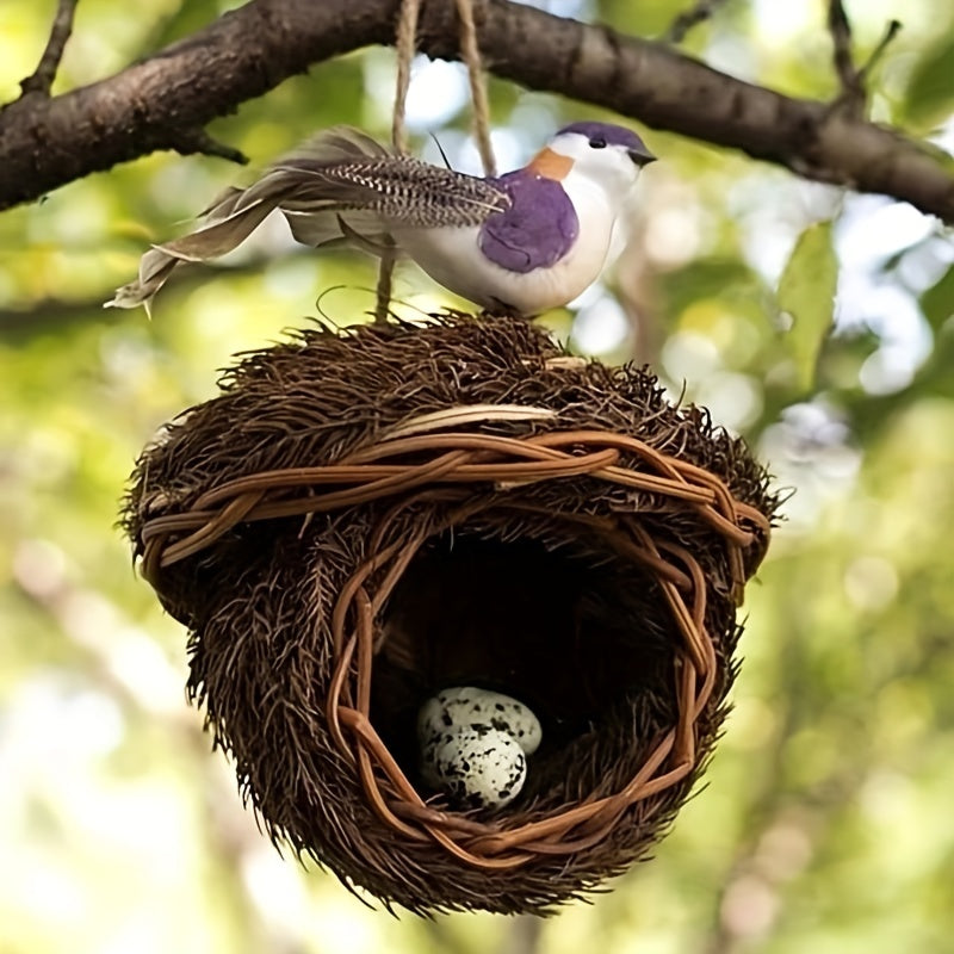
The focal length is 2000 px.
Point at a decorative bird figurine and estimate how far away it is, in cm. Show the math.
Location: (435, 212)
Edges: (144, 255), (621, 208)
Size in the image = sqrt((621 - 144)^2 + (255 - 208)^2) = 479 px
True size: about 13.2 cm
Distance = focal length * true size / size in the image = 2000 * 13.2 / 479 = 55.1 cm
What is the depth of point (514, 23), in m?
0.676
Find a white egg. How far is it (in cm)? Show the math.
Location: (478, 716)
Edges: (421, 708), (539, 723)
Size in the image = sqrt((539 - 421)^2 + (723 - 708)^2) = 119 px
True size: about 3.5 cm
Distance = focal length * true size / size in the image = 2000 * 3.5 / 119 = 58.8 cm
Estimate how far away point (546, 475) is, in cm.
50.3
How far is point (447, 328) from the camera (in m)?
0.527
